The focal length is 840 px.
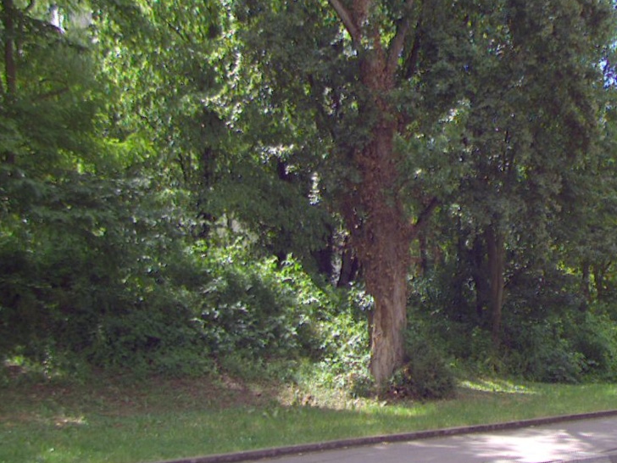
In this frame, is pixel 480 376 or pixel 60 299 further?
pixel 480 376

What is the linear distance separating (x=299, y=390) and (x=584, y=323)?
11319 mm

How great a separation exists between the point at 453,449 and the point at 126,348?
6.57 metres

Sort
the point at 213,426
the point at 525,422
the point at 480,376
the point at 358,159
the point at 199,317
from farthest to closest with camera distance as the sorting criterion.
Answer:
the point at 480,376 > the point at 199,317 > the point at 358,159 > the point at 525,422 > the point at 213,426

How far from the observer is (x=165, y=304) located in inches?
576

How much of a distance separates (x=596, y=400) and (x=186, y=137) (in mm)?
12070

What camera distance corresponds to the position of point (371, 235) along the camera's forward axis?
1364cm

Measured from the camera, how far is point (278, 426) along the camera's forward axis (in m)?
9.54

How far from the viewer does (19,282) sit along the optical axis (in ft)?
48.2

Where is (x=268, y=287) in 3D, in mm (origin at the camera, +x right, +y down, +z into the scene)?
(-747, 1020, 15716)

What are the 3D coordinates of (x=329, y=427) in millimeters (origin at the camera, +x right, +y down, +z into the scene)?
(241, 2129, 9345)

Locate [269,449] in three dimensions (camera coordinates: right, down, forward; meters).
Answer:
(-0.38, 2.08, 8.19)

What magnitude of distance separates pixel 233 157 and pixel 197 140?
139 inches

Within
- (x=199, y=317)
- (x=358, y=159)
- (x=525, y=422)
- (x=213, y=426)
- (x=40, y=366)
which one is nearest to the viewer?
(x=213, y=426)

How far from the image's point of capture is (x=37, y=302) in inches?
567

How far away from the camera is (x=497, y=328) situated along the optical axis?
19.4 meters

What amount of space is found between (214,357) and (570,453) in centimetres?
715

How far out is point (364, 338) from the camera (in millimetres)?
15195

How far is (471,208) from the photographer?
13612 millimetres

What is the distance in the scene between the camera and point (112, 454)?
25.0ft

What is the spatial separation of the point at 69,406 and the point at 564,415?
21.9ft

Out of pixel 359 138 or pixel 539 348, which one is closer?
pixel 359 138
